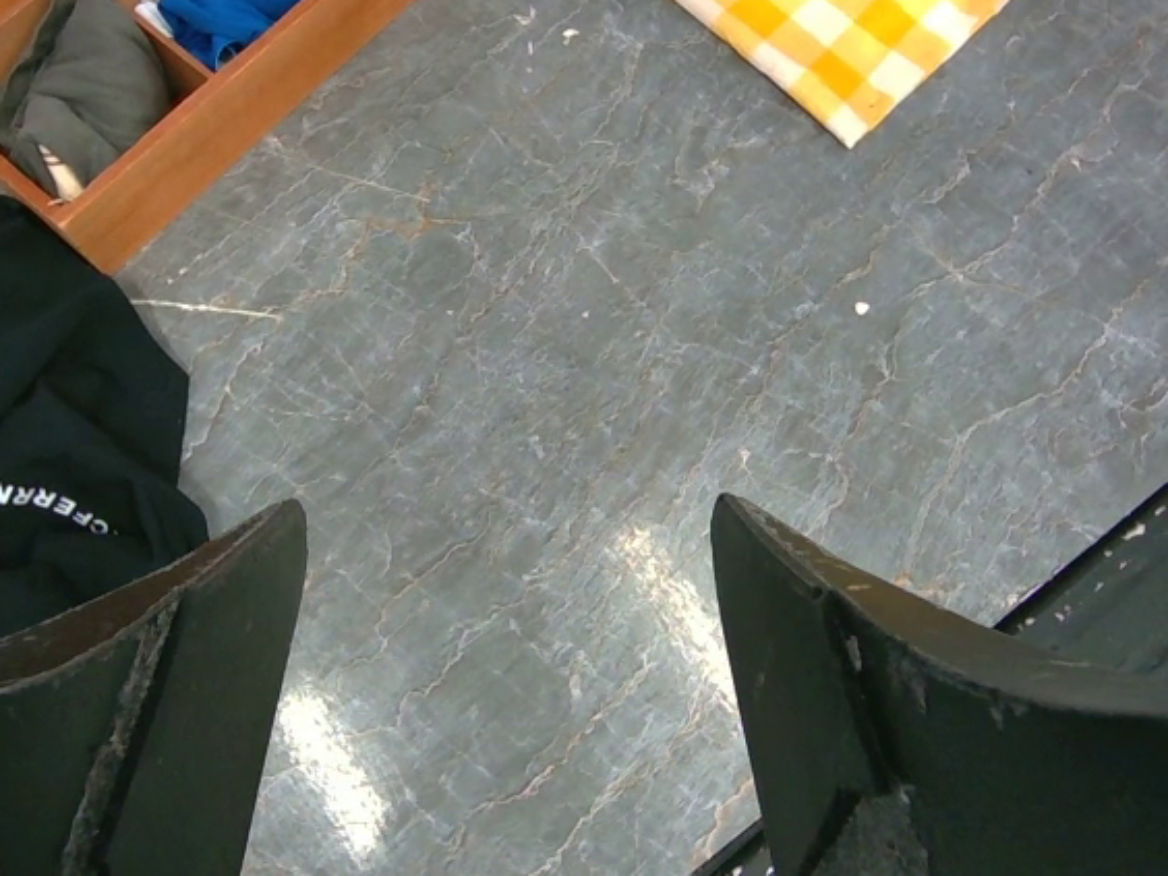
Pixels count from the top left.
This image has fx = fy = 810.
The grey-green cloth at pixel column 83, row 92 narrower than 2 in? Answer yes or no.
no
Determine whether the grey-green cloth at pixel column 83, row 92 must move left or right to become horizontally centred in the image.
right
